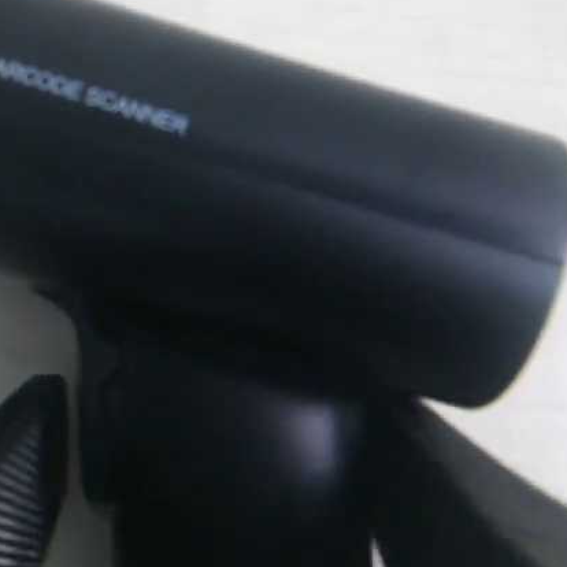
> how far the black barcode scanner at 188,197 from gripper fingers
5.1 cm
